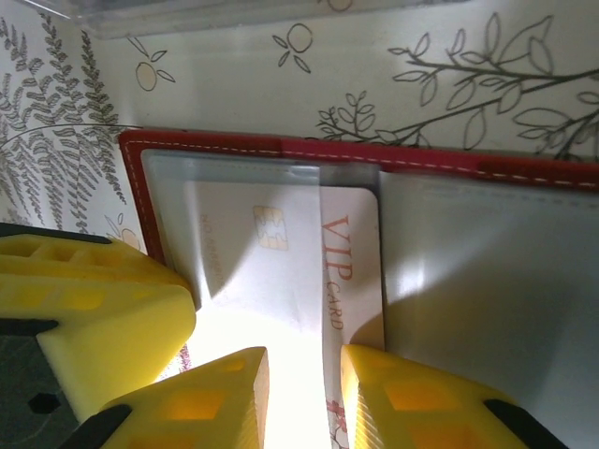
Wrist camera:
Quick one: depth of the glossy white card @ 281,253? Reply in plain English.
The camera is 3.7 inches from the glossy white card @ 281,253.

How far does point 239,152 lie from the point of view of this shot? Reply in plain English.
Looks like 3.7 inches.

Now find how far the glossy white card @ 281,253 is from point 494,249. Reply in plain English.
About 1.9 inches, straight-line.

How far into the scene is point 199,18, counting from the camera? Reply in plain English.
3.4 inches, roughly.

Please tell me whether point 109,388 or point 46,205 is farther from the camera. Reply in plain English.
Point 46,205 is more distant.

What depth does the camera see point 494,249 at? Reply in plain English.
Looks like 2.7 inches.

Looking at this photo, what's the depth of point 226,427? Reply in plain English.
Close to 2.3 inches.

